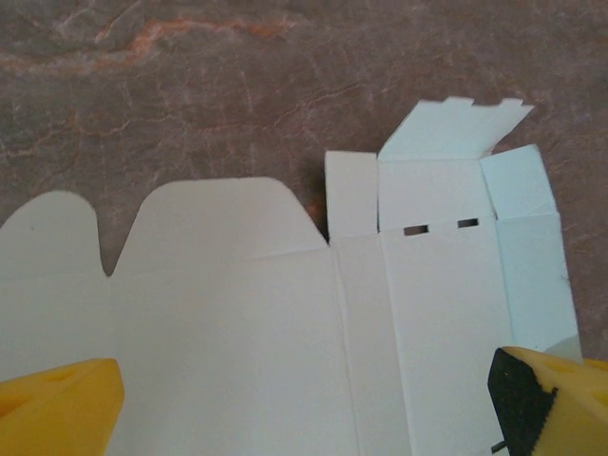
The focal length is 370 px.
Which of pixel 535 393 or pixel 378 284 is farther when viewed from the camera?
pixel 378 284

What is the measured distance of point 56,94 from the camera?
0.150 meters

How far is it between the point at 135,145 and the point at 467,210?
8.23 inches

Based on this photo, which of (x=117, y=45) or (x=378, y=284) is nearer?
(x=117, y=45)

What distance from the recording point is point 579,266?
30.9 cm

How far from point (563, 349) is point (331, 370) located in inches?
7.25

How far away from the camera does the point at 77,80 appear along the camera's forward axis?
0.154 meters

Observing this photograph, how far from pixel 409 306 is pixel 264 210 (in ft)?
0.345

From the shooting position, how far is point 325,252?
19.9 centimetres

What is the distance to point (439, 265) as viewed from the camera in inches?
9.27

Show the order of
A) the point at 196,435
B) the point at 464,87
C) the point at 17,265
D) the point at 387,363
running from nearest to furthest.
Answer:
the point at 17,265 → the point at 196,435 → the point at 387,363 → the point at 464,87

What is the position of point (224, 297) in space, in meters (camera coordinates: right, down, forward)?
(-0.034, 0.032, 0.172)

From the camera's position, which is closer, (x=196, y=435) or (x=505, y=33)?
(x=196, y=435)

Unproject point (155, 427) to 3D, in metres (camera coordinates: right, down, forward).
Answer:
(-0.059, 0.082, 0.152)

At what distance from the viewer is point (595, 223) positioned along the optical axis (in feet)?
1.077

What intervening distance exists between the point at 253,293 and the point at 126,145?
0.283ft

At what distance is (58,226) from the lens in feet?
0.477

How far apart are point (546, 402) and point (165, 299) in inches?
5.41

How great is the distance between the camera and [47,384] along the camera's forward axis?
0.240ft

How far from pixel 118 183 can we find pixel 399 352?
0.171 meters

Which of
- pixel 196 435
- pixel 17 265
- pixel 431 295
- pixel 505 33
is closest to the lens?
pixel 17 265

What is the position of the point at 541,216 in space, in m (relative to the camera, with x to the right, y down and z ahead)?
(0.170, -0.009, 0.261)

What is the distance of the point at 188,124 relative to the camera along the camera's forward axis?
174 millimetres
